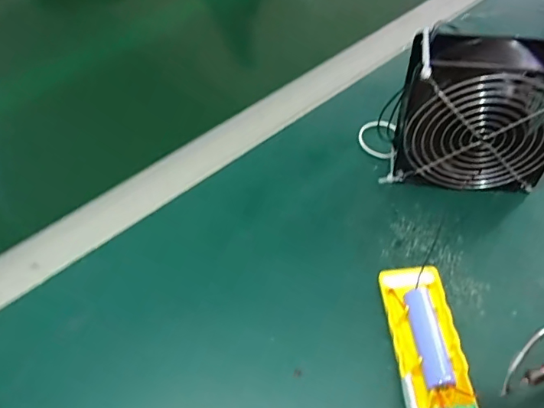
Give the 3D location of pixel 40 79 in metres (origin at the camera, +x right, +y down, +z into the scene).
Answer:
(-0.441, -0.237, 0.981)

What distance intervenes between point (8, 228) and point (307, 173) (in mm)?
880

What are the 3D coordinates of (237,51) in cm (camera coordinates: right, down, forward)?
(-8.7, -40.1, 129.3)

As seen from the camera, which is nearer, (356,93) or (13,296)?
(13,296)

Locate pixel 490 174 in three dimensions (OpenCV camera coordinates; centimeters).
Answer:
(17.8, -2.4, 37.4)

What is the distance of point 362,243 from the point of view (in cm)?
37.5

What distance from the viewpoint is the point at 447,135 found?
35.0 centimetres

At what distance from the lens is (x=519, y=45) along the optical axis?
1.028 ft

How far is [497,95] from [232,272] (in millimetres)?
227

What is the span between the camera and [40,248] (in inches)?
15.61

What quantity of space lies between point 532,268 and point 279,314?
0.195 metres

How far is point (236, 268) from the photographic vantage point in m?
0.365

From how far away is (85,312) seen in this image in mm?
351

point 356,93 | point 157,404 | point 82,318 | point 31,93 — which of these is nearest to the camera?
point 157,404

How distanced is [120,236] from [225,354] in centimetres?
12.6

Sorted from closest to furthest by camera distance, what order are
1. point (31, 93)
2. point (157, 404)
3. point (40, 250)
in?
point (157, 404), point (40, 250), point (31, 93)

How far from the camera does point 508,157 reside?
0.358m

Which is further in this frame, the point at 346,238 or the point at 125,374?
the point at 346,238

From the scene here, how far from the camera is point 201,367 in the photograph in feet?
1.072

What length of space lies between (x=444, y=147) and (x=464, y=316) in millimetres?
129

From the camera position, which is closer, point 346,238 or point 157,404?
point 157,404

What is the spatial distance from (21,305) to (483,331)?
33.1cm

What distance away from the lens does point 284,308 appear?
1.146 feet
